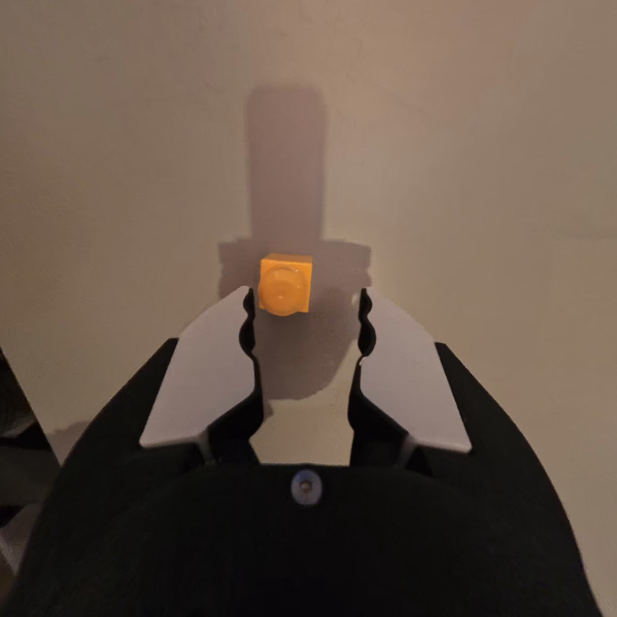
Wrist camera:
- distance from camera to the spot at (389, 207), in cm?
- Somewhere near 18 cm.
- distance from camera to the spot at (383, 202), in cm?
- Roughly 18 cm from the viewpoint.
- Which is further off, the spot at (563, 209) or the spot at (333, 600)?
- The spot at (563, 209) is further away.
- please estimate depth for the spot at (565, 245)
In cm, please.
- Approximately 19 cm.
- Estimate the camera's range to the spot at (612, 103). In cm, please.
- Somewhere near 16 cm.
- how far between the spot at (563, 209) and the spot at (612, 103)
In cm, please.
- Roughly 6 cm in a straight line.
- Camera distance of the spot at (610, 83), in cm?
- About 16 cm.
